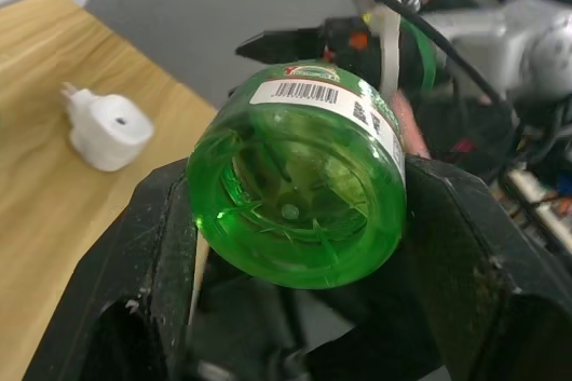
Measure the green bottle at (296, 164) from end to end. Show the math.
Actual size ≈ 5.1 cm
Opposite edges: (296, 63), (296, 288)
Size in the image = 288 - 63 = 225 px
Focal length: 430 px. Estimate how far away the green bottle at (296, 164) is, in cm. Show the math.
Depth = focal length * actual size / size in the image = 430 * 5.1 / 225 = 9.7 cm
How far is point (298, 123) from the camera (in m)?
0.08
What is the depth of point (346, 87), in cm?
9.3
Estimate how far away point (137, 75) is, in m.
0.51
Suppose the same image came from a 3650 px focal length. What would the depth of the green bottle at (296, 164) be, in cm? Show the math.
Depth = focal length * actual size / size in the image = 3650 * 5.1 / 225 = 82.7 cm
